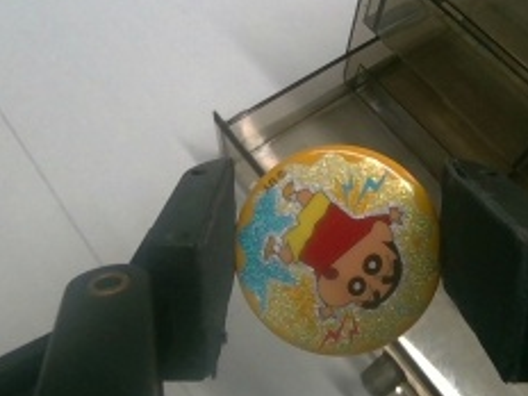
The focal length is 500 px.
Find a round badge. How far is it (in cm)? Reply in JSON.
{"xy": [337, 267], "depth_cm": 8.5}
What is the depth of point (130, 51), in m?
0.223
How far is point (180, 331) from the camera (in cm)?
7.2
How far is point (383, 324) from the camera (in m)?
0.085
